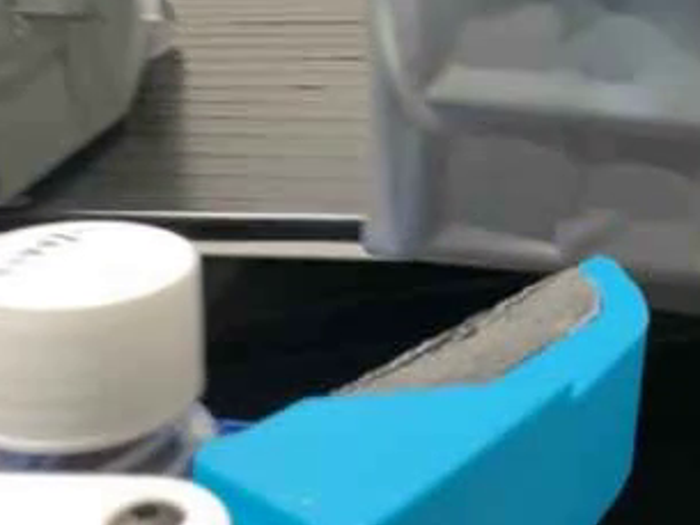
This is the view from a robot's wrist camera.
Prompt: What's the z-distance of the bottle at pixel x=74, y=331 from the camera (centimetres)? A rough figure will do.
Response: Approximately 16 cm.

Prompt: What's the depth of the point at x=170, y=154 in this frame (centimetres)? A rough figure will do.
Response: Close to 32 cm.

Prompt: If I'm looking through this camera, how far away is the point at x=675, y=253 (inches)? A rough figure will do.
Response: 8 in or so.

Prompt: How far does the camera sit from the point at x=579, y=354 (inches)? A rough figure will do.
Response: Somewhere near 4 in.

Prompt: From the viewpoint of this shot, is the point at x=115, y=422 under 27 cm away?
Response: Yes.

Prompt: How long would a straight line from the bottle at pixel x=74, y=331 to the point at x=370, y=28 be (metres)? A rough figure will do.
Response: Close to 0.09 m.

